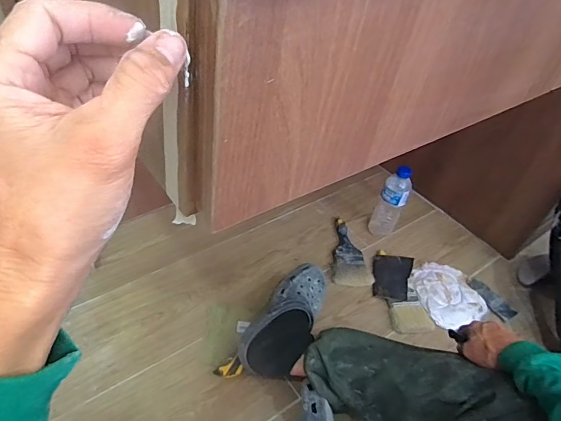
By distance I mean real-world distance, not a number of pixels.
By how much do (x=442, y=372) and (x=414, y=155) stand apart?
2.407ft

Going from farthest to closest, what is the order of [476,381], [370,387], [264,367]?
1. [264,367]
2. [370,387]
3. [476,381]

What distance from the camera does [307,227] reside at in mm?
1138

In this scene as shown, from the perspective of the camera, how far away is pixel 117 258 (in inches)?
37.13

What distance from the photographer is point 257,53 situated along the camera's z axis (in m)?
0.197

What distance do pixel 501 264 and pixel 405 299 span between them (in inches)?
13.46

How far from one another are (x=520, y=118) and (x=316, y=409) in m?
0.780

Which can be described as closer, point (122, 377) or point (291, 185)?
point (291, 185)

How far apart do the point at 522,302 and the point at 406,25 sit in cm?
100.8

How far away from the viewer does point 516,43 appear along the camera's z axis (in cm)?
37.1

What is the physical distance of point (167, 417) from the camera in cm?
72.7

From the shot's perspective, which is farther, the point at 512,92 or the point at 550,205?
the point at 550,205

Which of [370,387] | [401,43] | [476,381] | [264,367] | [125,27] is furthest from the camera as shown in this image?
[264,367]

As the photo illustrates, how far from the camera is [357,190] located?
1278mm

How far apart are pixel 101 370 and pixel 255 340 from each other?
303 millimetres

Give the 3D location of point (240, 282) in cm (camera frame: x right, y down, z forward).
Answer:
(-9.7, 17.1, 96.8)

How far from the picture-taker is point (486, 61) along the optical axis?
35.5cm

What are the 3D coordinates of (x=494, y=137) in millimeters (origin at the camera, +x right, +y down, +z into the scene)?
(517, -179, 1052)

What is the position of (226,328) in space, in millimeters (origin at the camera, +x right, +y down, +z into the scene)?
(-118, 253, 868)

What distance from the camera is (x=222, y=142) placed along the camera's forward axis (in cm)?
21.8

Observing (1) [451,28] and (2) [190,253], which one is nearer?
(1) [451,28]

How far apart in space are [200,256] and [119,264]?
19.3cm

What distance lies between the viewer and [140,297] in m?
0.890
